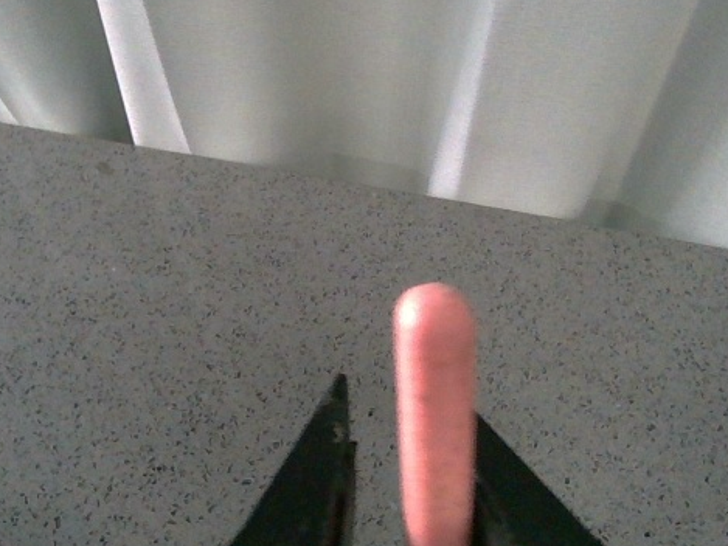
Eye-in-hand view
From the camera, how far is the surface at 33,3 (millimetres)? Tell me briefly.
The surface at 33,3 appears at a camera distance of 338 millimetres.
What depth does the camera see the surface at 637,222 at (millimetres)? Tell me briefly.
The camera is separated from the surface at 637,222 by 371 millimetres.
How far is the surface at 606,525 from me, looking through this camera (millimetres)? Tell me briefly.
From the lens, the surface at 606,525 is about 255 millimetres away.
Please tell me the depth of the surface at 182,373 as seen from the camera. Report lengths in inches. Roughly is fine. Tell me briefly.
The camera is separated from the surface at 182,373 by 11 inches.
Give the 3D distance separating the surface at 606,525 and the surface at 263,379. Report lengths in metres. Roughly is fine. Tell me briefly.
distance from the surface at 606,525 to the surface at 263,379 is roughly 0.16 metres
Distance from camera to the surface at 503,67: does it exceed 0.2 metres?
yes
